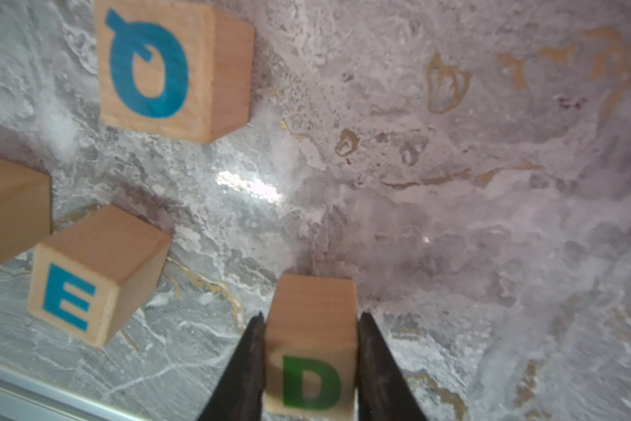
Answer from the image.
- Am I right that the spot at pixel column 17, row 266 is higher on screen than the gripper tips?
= yes
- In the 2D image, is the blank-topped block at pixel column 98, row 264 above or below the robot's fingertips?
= above
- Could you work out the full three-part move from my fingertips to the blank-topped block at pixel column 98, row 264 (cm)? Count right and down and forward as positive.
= (-6.8, -2.1, 0.6)
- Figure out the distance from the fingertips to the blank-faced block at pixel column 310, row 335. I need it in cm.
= 1.2
